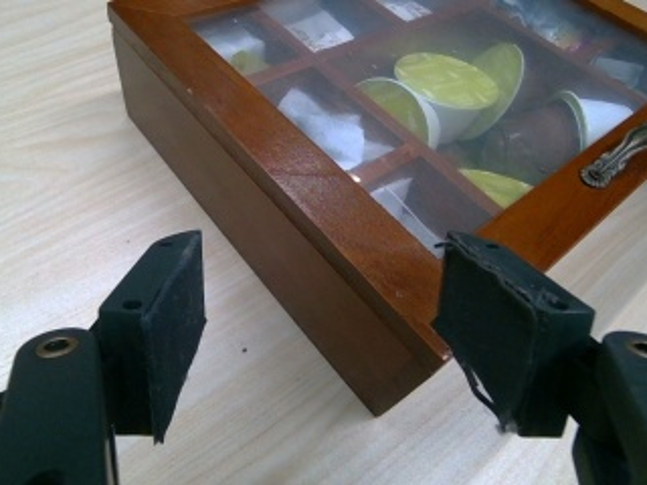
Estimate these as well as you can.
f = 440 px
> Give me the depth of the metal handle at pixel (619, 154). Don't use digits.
eighteen centimetres
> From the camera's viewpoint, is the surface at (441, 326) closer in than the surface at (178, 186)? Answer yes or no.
yes
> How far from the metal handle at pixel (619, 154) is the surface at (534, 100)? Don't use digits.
five centimetres
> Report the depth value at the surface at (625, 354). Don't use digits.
seven centimetres
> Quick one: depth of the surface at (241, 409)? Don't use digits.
fifteen centimetres
